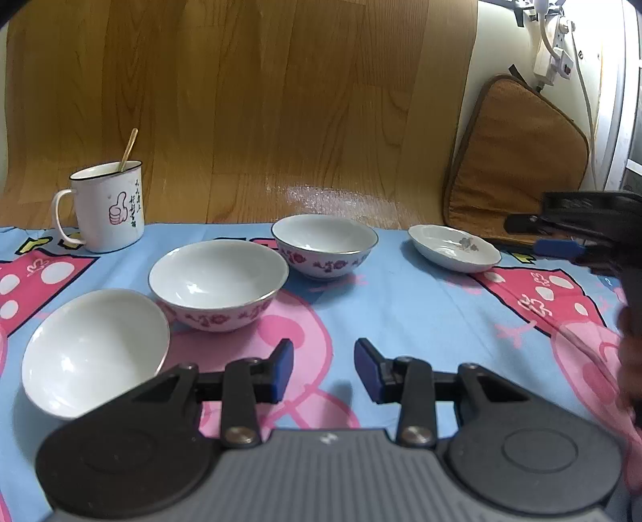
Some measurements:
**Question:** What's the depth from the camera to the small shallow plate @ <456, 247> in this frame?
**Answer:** 36 cm

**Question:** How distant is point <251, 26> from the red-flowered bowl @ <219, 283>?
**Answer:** 33 cm

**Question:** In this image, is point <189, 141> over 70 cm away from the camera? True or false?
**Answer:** false

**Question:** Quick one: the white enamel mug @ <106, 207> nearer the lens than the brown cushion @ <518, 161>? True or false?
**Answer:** true

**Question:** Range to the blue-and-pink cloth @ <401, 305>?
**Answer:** 24 cm

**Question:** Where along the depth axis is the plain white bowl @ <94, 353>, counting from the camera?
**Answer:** 13 cm

